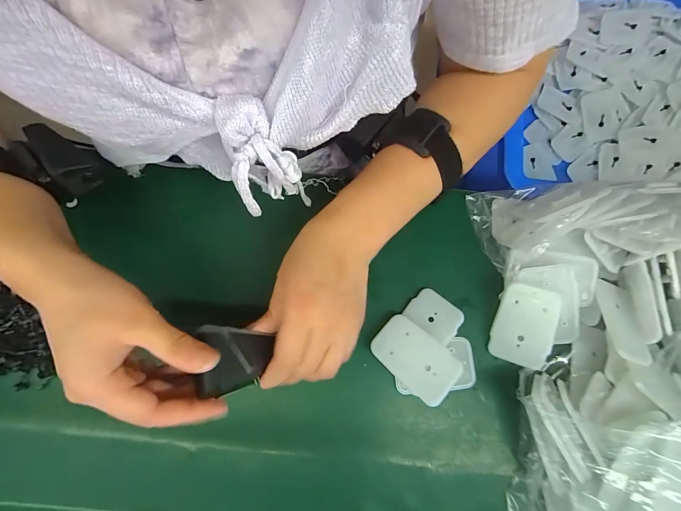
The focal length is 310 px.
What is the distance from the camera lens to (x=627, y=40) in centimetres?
43.5

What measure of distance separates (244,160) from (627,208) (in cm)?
30.8

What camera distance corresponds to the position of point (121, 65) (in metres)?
0.14

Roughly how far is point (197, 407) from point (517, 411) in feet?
0.81

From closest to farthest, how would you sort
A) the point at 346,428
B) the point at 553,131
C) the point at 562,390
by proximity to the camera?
1. the point at 562,390
2. the point at 346,428
3. the point at 553,131

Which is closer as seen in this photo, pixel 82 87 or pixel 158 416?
pixel 82 87

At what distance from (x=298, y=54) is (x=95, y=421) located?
30.9 cm

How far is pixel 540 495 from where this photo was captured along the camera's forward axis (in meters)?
0.24

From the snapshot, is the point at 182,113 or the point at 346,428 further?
the point at 346,428

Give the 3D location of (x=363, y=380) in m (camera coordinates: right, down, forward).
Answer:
(0.022, 0.114, 0.286)

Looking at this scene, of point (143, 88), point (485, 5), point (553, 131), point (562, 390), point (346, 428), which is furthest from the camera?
point (553, 131)

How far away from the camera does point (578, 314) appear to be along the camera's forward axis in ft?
0.86

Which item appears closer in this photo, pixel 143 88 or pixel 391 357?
pixel 143 88

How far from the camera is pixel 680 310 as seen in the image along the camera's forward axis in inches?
9.77

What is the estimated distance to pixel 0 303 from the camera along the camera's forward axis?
26.2 centimetres

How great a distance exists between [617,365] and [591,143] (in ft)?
1.12

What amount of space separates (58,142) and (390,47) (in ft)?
0.86

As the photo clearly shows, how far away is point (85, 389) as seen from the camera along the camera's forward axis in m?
0.18

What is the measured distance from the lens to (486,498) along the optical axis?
0.816ft

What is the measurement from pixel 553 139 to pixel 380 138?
1.114ft

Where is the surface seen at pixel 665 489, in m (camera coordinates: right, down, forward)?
(0.209, 0.151, 0.203)

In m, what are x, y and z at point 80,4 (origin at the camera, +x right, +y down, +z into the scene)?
(-0.108, -0.105, 0.131)

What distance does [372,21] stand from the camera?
0.15 m
